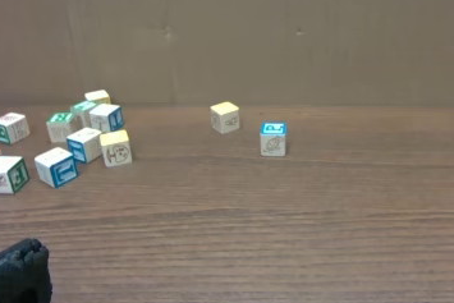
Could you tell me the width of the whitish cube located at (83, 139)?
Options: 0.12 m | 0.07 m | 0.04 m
0.04 m

